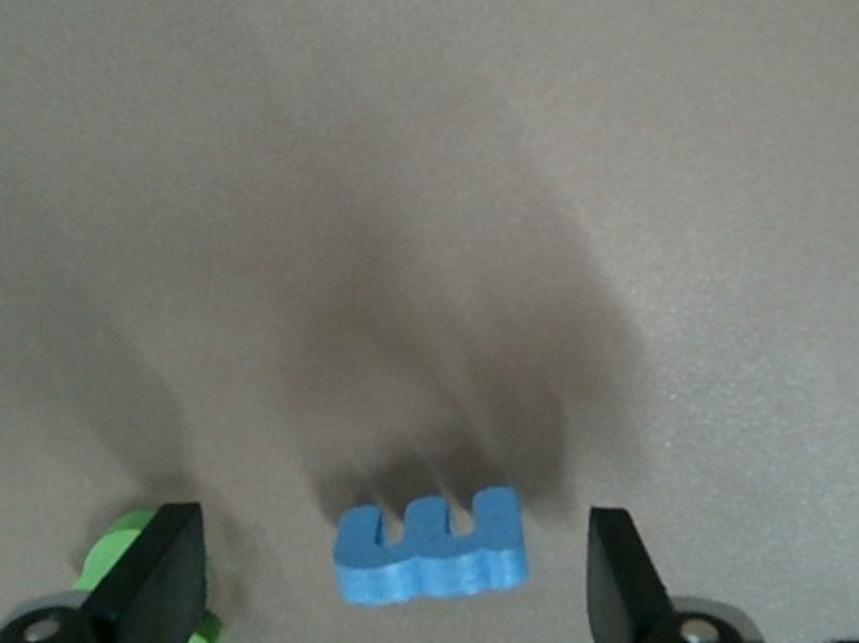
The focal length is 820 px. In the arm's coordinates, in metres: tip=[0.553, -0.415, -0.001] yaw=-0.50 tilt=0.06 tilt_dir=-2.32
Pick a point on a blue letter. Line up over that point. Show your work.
Blue letter: pixel (429, 547)
Where the gripper would land: (394, 566)
Offset right in the image ~ 0.008 m
Offset up in the image ~ 0.012 m
Image right, in the arm's axes = (cos(yaw), sin(yaw)) = (cos(-0.50), sin(-0.50)) = (0.878, -0.479)
Image up, in the arm's axes = (-sin(yaw), cos(yaw)) = (0.479, 0.878)
Move = offset right * image right + offset up * image up = 0.008 * (0.878, -0.479) + 0.012 * (0.479, 0.878) = (0.013, 0.007) m
Target = tip + move = (0.553, -0.415) + (0.013, 0.007) = (0.566, -0.408) m
Distance to move = sqrt(0.013**2 + 0.007**2) = 0.015 m
Lined up before moving (within 0.02 m)? 0.015 < 0.02, so yes
